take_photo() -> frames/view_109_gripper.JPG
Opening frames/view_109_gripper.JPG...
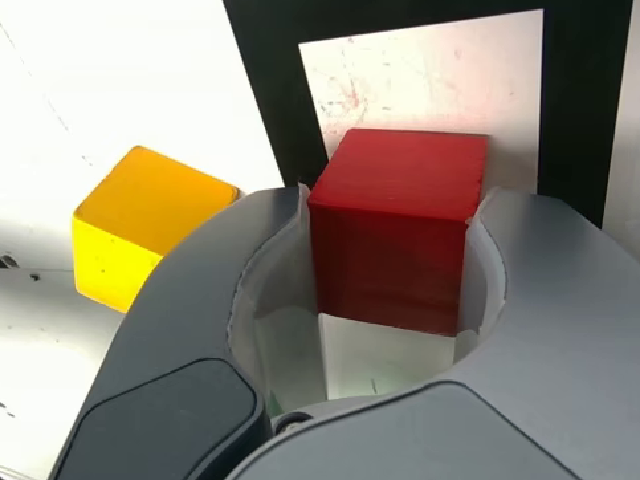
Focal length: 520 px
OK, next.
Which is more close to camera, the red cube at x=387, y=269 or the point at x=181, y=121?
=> The red cube at x=387, y=269.
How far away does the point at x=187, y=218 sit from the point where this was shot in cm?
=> 16.8 cm.
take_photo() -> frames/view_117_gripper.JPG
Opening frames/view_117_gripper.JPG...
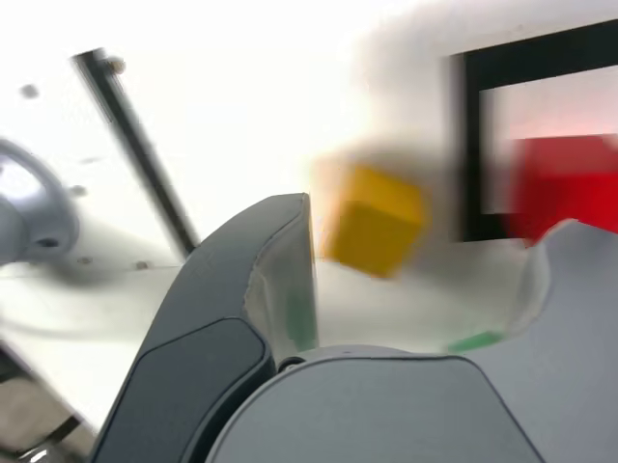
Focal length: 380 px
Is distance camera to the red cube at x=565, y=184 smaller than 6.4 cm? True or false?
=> False.
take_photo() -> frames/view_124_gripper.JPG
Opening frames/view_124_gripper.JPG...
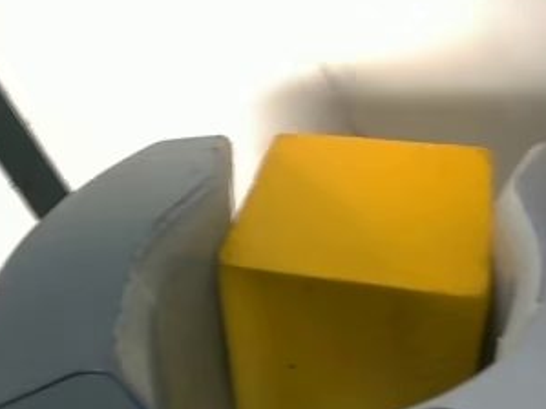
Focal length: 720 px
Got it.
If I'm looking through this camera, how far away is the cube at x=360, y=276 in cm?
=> 10.2 cm.
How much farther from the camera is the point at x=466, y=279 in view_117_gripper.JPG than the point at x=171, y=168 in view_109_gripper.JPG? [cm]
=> 6.1 cm.
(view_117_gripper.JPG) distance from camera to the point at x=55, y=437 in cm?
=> 101.7 cm.
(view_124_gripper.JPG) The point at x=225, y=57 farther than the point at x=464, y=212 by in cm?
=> 7.4 cm.
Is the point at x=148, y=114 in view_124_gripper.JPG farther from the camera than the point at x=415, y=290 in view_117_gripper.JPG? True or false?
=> False.
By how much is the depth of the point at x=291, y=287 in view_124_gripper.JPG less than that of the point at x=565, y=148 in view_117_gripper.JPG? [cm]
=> 6.4 cm.
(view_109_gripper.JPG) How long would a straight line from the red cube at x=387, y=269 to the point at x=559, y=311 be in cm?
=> 5.3 cm.
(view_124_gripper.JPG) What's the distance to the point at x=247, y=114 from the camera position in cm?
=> 19.2 cm.
